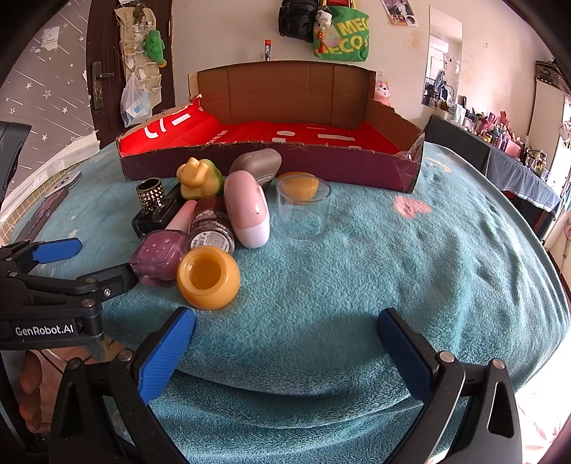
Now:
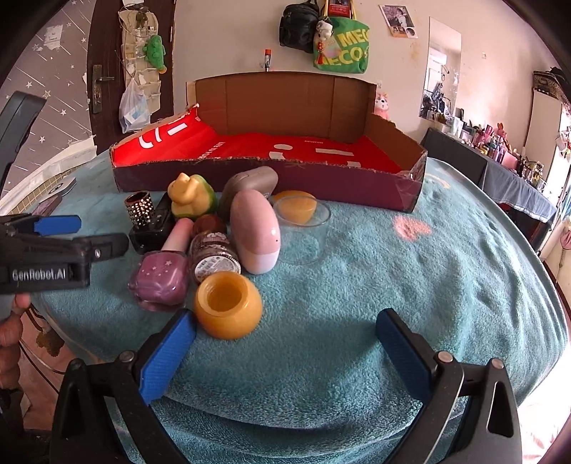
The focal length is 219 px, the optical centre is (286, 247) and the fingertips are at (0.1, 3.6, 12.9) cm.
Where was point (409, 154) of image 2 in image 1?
[408, 136]
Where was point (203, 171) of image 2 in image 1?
[211, 156]
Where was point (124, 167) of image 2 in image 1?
[132, 156]
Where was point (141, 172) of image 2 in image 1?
[148, 161]
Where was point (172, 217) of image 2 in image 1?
[181, 200]
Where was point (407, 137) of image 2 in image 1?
[406, 121]
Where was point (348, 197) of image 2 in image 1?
[349, 178]
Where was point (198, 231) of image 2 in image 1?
[200, 210]
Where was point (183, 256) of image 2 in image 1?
[182, 234]
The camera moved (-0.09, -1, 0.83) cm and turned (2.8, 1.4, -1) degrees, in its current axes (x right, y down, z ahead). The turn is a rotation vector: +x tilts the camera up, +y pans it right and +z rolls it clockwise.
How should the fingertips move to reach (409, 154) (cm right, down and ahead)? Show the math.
In image 1: (408, 136)
Lens distortion: too large to triangulate
Estimated depth ≈ 19.5 cm
Right of the camera ≈ 13.5 cm
Down from the camera ≈ -10.2 cm
From the fingertips = (right, down, depth) − fingertips = (13.5, -10.2, 19.5) − (0.1, 3.6, 12.9) = (13.4, -13.8, 6.6) cm
Would the fingertips close on that exact spot? no
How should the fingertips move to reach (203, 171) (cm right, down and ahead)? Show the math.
In image 1: (211, 156)
Lens distortion: too large to triangulate
Estimated depth ≈ 19.5 cm
Right of the camera ≈ -8.1 cm
Down from the camera ≈ -7.5 cm
From the fingertips = (right, down, depth) − fingertips = (-8.1, -7.5, 19.5) − (0.1, 3.6, 12.9) = (-8.2, -11.1, 6.6) cm
Would the fingertips close on that exact spot? no
